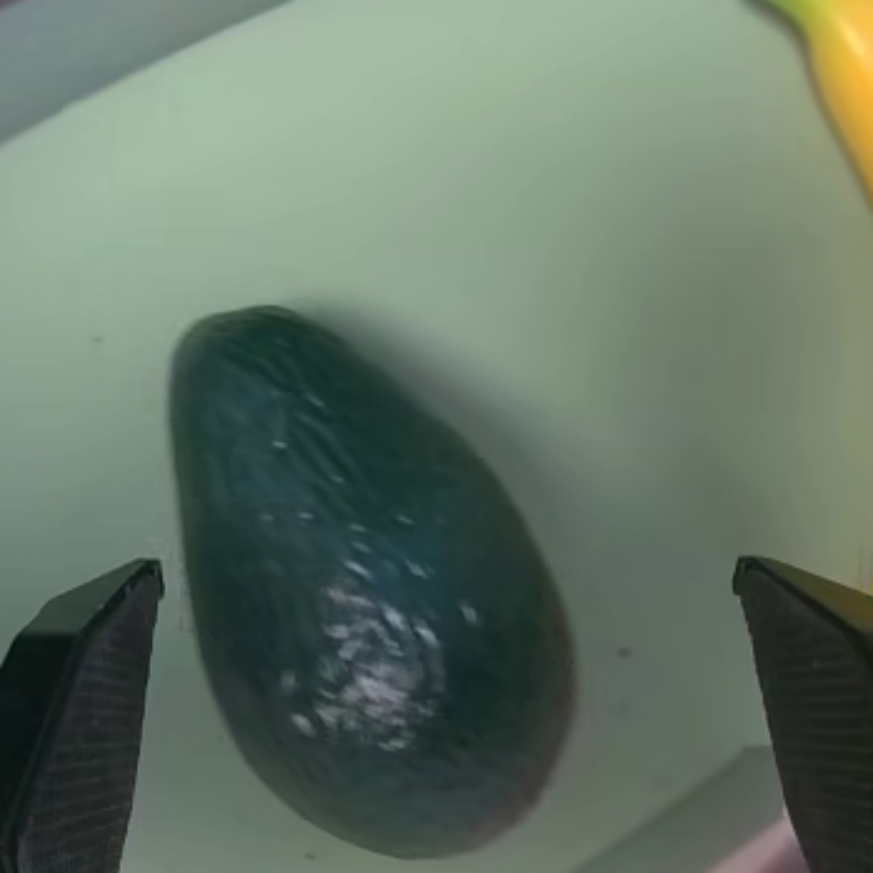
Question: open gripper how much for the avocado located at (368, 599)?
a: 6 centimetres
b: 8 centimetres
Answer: a

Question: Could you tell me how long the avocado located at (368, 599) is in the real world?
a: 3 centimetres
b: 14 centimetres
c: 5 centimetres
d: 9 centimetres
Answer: d

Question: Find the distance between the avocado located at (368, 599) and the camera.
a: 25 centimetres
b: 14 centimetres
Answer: b

